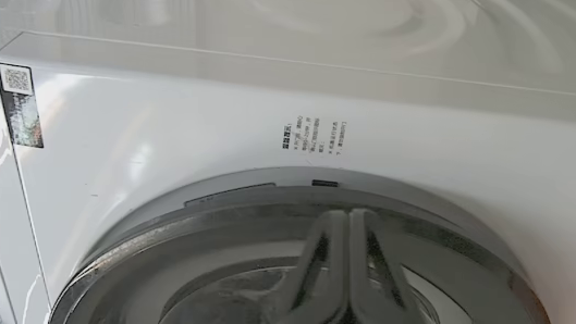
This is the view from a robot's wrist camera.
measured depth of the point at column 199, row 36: 46.5 cm
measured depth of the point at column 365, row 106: 40.4 cm
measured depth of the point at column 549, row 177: 42.6 cm
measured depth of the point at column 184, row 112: 41.5 cm
